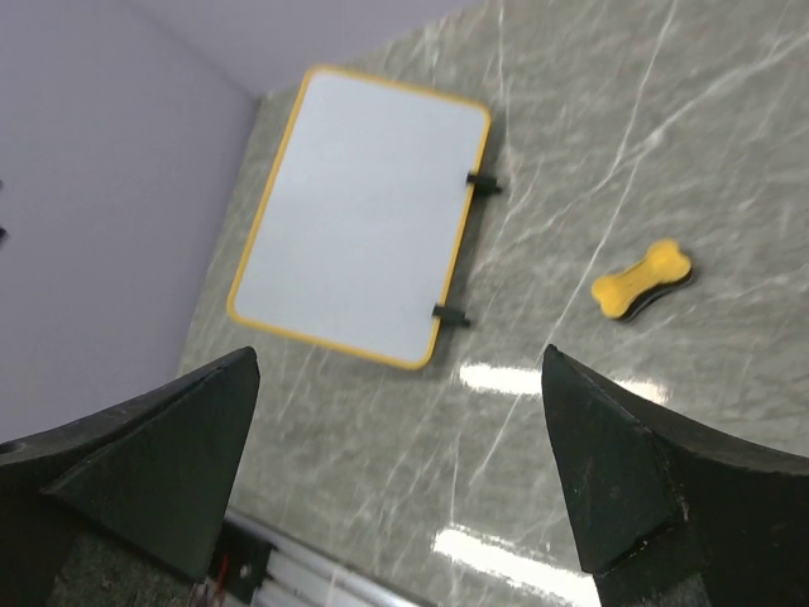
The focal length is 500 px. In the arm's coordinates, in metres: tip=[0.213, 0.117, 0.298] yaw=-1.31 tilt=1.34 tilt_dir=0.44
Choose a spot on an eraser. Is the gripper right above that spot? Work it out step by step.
Eraser: pixel (642, 280)
Spot straight below the gripper: (660, 450)
Offset right in the image ≈ 0.014 m, after correcting for the viewing angle (in raw pixels, the point is left of the landing spot)
Offset up in the image ≈ 0.128 m
Image right, in the arm's axes = (cos(yaw), sin(yaw)) = (cos(-1.31), sin(-1.31)) = (0.258, -0.966)
Image up, in the arm's axes = (-sin(yaw), cos(yaw)) = (0.966, 0.258)
Move = offset right · image right + offset up · image up = 0.014 · (0.258, -0.966) + 0.128 · (0.966, 0.258) = (0.127, 0.020) m
New position = tip + move = (0.213, 0.117) + (0.127, 0.020) = (0.340, 0.137) m
Length of the move = √(0.127² + 0.020²) = 0.129 m
Lined up (within 0.02 m)? 0.129 ≥ 0.02, so no
